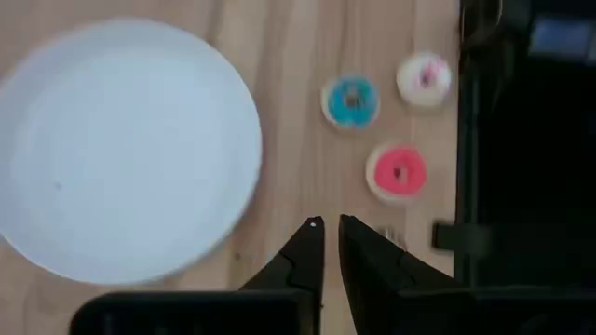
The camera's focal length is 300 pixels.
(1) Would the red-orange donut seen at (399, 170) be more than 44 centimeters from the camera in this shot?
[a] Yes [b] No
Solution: [b]
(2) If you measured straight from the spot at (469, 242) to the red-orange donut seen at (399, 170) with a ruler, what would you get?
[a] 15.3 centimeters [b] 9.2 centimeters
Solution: [b]
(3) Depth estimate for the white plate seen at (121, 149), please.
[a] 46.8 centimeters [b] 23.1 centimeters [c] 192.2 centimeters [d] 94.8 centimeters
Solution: [b]
